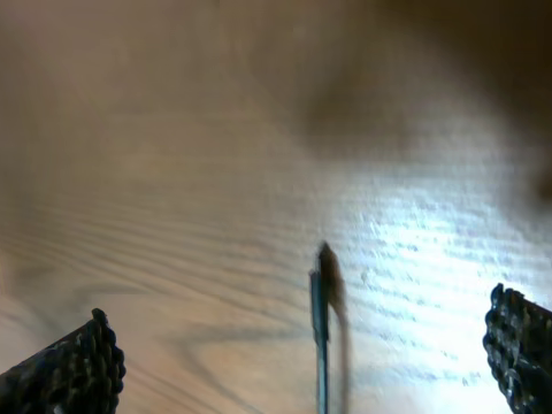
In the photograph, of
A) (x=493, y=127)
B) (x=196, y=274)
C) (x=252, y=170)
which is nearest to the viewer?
(x=493, y=127)

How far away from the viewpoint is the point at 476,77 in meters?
0.10

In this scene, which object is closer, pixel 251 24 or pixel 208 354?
pixel 251 24

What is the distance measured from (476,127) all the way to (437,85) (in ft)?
0.06

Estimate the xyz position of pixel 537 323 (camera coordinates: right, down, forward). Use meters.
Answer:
(0.056, 0.025, 0.078)

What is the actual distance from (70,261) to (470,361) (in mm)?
255

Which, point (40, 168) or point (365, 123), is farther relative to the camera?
point (40, 168)

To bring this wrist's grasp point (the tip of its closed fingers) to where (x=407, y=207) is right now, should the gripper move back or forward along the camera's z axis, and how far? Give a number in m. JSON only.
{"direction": "forward", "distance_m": 0.032}

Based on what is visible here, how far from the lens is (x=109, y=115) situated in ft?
0.64

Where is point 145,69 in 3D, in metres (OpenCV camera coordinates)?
(-0.059, -0.063, 0.171)

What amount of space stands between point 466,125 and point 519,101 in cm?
1.5

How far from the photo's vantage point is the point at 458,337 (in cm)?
13.2

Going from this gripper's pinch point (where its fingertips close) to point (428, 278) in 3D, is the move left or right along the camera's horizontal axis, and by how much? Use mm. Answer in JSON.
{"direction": "right", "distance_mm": 51}

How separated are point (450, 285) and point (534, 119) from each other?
6.0cm

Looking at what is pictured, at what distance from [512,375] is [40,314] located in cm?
35.9

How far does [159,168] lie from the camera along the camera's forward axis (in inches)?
7.38

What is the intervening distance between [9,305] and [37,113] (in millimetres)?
223

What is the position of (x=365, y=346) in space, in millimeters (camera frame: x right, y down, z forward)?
(38, 59, 155)

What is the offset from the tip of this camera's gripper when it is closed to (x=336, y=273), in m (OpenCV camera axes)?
(0.021, -0.008, 0.056)

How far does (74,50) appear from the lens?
0.19 meters

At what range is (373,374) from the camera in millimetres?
158

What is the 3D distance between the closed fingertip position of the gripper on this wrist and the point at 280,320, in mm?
84

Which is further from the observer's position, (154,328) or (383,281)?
(154,328)

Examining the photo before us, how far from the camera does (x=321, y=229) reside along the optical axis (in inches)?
5.84

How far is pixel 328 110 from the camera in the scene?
132 millimetres

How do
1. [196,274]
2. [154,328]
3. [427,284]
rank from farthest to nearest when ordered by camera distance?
[154,328]
[196,274]
[427,284]

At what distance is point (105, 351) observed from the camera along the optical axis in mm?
94
